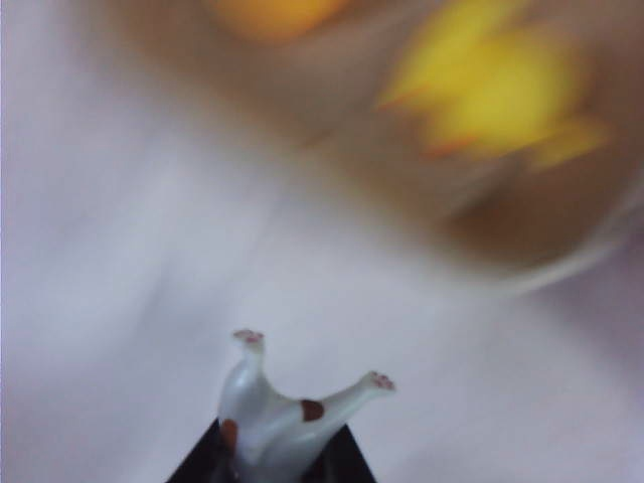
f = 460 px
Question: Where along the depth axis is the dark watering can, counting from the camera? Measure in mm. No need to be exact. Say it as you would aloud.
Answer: Not in view.

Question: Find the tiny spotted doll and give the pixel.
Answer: (278,419)

